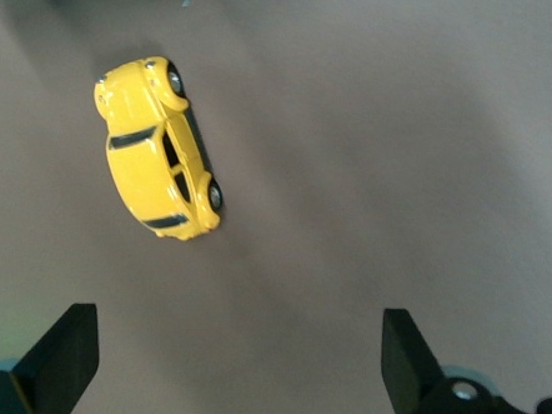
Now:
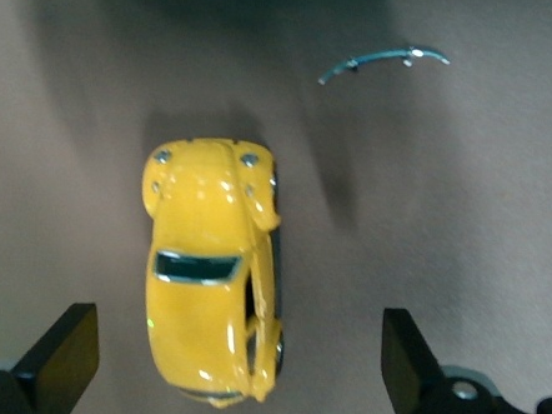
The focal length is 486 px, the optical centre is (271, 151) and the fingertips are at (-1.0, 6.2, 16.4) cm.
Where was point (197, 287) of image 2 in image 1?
[133, 147]
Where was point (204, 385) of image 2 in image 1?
[157, 214]
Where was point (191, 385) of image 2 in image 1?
[150, 216]
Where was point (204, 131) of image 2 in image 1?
[127, 60]
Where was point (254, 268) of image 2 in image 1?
[169, 131]
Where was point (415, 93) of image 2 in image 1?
out of view
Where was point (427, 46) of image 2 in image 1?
out of view
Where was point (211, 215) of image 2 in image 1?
[135, 104]
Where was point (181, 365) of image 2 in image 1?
[138, 199]
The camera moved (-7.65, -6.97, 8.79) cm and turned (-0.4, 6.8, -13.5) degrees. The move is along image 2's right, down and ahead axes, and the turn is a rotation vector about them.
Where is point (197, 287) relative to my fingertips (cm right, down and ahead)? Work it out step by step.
In image 1: (133, 147)
Lens distortion: small
With the camera's turn undone = (133, 147) rotated by (0.4, -6.8, 13.5) degrees = (74, 103)
Shift in y = 103 - 287 = -184 px
Pixels from centre = 103 - 151 = -48 px
Depth = (focal length × move down - pixels from centre × move ahead) / shift = (486 × (-6.97) - (-48) × 8.79) / (-184) = (-3387.42 - (-421.92)) / (-184) = -2965.5 / (-184) = 16.1 cm
Right of the camera = (x - centre x) × depth / focal length = (197 - 271) × 16.1 / 486 = -2.5 cm
Down from the camera = (y - centre y) × depth / focal length = (287 - 151) × 16.1 / 486 = 4.5 cm
Offset = (right, down, depth) - fingertips = (-2.5, 4.5, 16.1) - (-1.0, 6.2, 16.4) = (-1.5, -1.7, -0.3) cm
Between the fingers? maybe
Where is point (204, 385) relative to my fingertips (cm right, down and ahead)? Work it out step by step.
In image 1: (157, 214)
Lens distortion: small
With the camera's turn undone = (157, 214) rotated by (0.4, -6.8, 13.5) degrees = (83, 177)
Shift in y = 177 - 385 = -208 px
Pixels from centre = 177 - 151 = 26 px
Depth = (focal length × move down - pixels from centre × move ahead) / shift = (486 × (-6.97) - 26 × 8.79) / (-208) = (-3387.42 - 228.54) / (-208) = -3615.96 / (-208) = 17.4 cm
Right of the camera = (x - centre x) × depth / focal length = (204 - 271) × 17.4 / 486 = -2.4 cm
Down from the camera = (y - centre y) × depth / focal length = (385 - 151) × 17.4 / 486 = 8.4 cm
Offset = (right, down, depth) - fingertips = (-2.4, 8.4, 17.4) - (-1.0, 6.2, 16.4) = (-1.4, 2.2, 1.0) cm
Between the fingers? no
